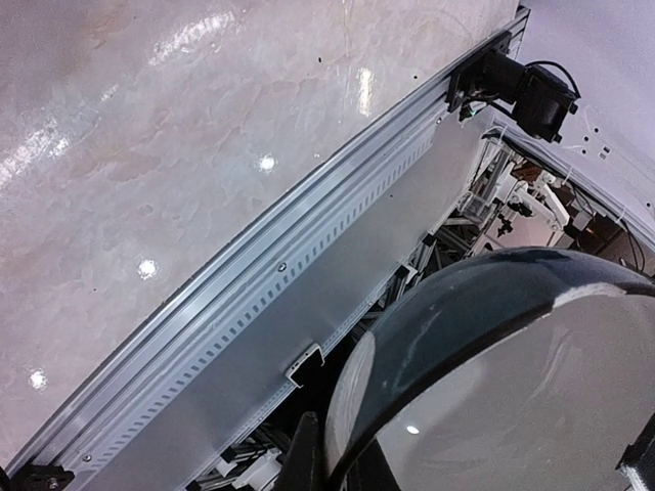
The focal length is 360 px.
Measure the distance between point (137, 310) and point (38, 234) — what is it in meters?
0.102

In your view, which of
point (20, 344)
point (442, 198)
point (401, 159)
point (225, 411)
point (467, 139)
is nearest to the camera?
point (20, 344)

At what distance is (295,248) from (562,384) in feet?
0.891

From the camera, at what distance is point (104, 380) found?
0.750ft

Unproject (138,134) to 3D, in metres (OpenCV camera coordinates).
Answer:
(-0.090, -0.053, 0.149)

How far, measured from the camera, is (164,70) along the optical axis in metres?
0.139

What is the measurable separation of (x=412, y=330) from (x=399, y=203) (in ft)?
1.518

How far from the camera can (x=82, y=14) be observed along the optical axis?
0.093m

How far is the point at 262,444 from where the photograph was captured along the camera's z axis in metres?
0.814

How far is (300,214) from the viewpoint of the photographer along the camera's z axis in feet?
1.052

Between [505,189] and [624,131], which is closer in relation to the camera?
[624,131]

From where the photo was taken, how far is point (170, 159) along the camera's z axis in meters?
0.174

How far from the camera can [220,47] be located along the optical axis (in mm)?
154

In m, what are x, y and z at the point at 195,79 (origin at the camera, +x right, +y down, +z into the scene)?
(-0.065, -0.081, 0.156)

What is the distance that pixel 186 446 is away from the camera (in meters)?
0.456

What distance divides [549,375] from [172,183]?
0.663ft

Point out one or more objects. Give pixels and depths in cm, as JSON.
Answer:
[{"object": "grey-teal cup", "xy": [512, 400], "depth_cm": 11.6}]
